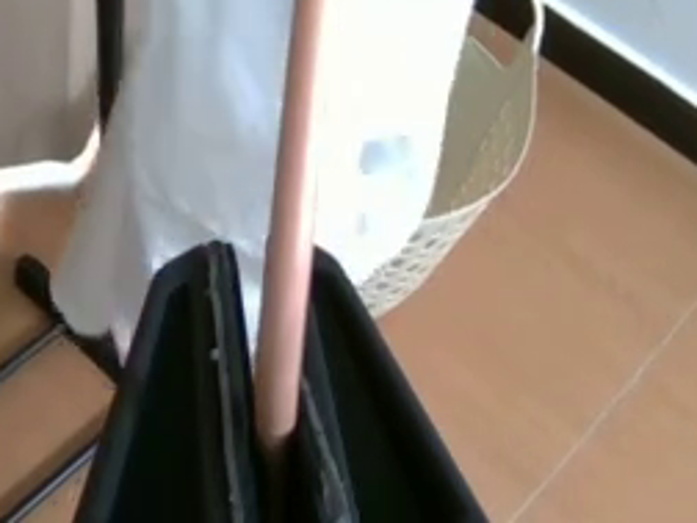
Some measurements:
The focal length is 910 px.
Tell me how far into the scene pixel (53, 20) sits, measured from the camera.
It's 1.13 m away.
How far is pixel (4, 289) to pixel (526, 84)?
Around 0.78 m.
Checking: how far is pixel (557, 70) from pixel (53, 20)?
Roughly 0.94 m in a straight line.
what is distance of pixel (526, 84) to the camera
Estimated at 1.22 m.
depth of pixel (4, 289)
I'd say 1.28 m.
Pixel (562, 372) — depth?
Somewhere near 1.36 m.
